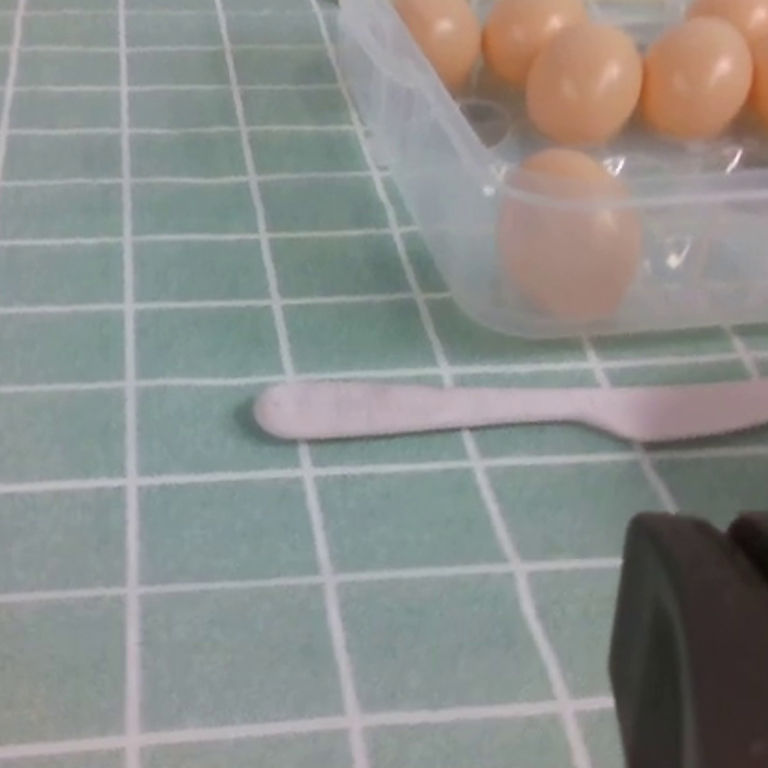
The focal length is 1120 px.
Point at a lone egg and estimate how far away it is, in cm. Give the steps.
Pixel: (570, 235)
Opposite edges: (504, 216), (639, 255)
Size in the image = sqrt((639 - 504)^2 + (255 - 216)^2) = 141 px
True size ≈ 4.2 cm
Depth = focal length * true size / size in the image = 1120 * 4.2 / 141 = 33.4 cm
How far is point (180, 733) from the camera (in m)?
0.241
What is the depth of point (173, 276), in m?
0.376
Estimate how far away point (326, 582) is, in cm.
27.5
